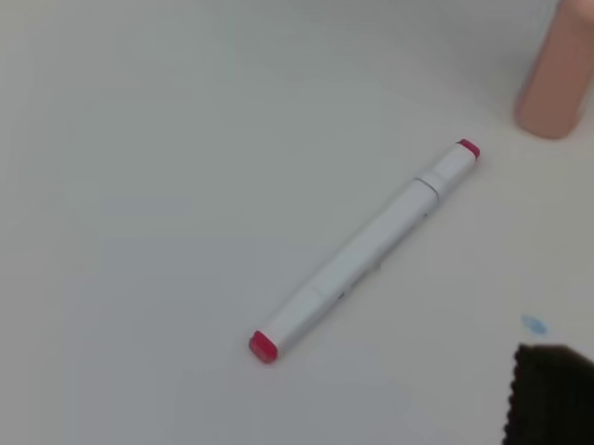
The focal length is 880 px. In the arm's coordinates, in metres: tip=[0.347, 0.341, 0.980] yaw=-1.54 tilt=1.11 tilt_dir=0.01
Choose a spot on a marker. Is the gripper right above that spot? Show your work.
Marker: at (365, 251)
Going straight down, the gripper lands: below the image
Gap right in the image ≈ 0.075 m
Gap up in the image ≈ 0.162 m
Image right, in the arm's axes = (cos(yaw), sin(yaw)) = (cos(-1.54), sin(-1.54)) = (0.031, -1.000)
Image up, in the arm's axes = (-sin(yaw), cos(yaw)) = (1.000, 0.031)
Move = gap right × image right + gap up × image up = 0.075 × (0.031, -1.000) + 0.162 × (1.000, 0.031) = (0.164, -0.070) m
Target = tip + move = (0.347, 0.341) + (0.164, -0.070) = (0.511, 0.271) m
Distance to move = √(0.164² + (-0.070)²) = 0.178 m
Lined up (within 0.02 m)? 0.178 ≥ 0.02, so no
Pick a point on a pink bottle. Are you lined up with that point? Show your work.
Pink bottle: at (577, 43)
Going straight down, the gripper lands: below the image
Gap right in the image ≈ 0.162 m
Gap up in the image ≈ 0.224 m
Image right, in the arm's axes = (cos(yaw), sin(yaw)) = (cos(-1.54), sin(-1.54)) = (0.031, -1.000)
Image up, in the arm's axes = (-sin(yaw), cos(yaw)) = (1.000, 0.031)
Move = gap right × image right + gap up × image up = 0.162 × (0.031, -1.000) + 0.224 × (1.000, 0.031) = (0.229, -0.155) m
Target = tip + move = (0.347, 0.341) + (0.229, -0.155) = (0.576, 0.186) m
Distance to move = √(0.229² + (-0.155)²) = 0.277 m
Lined up (within 0.02 m)? 0.277 ≥ 0.02, so no
